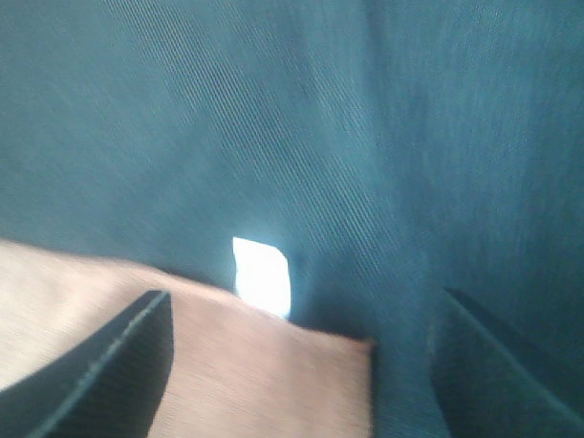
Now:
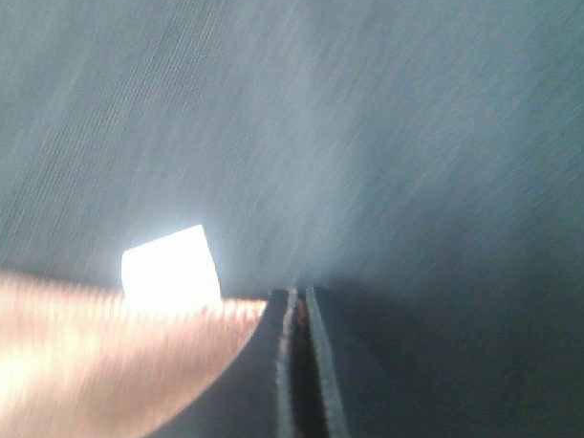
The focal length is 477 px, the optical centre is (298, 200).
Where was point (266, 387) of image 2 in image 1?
on the gripper
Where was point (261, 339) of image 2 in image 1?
on the gripper
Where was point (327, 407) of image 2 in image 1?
on the gripper
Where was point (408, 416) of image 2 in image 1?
on the gripper
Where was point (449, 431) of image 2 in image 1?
on the gripper
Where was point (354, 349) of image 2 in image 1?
on the gripper
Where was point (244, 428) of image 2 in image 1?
on the gripper
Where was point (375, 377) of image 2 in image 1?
on the gripper
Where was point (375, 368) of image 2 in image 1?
on the gripper
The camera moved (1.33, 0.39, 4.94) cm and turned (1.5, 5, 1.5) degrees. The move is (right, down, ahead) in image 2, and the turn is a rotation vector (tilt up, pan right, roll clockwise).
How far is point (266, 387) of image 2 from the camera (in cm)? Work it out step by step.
Same point in image 1: it moves with the camera, so can't triangulate
Depth by eye ~ 7.3 cm
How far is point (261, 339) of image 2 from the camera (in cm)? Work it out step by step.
Same point in image 1: it moves with the camera, so can't triangulate
Depth by eye ~ 8.9 cm
